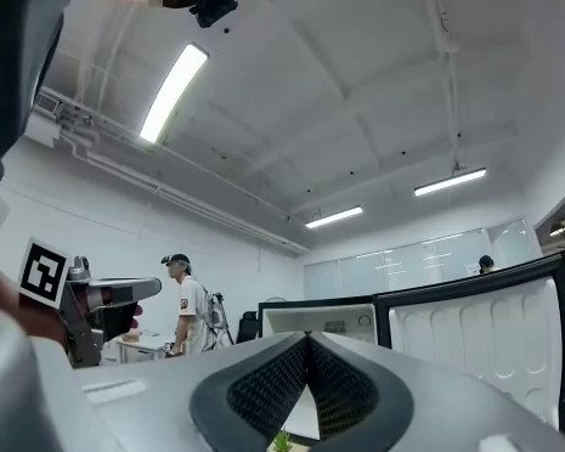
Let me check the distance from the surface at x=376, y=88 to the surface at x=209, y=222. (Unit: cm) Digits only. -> 397.4
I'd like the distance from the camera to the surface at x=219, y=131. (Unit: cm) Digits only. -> 311.5
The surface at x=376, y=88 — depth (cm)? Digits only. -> 221.9
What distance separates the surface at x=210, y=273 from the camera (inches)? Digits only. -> 143.8
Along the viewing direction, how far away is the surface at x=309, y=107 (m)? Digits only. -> 2.691
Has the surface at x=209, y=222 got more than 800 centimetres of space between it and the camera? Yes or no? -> no
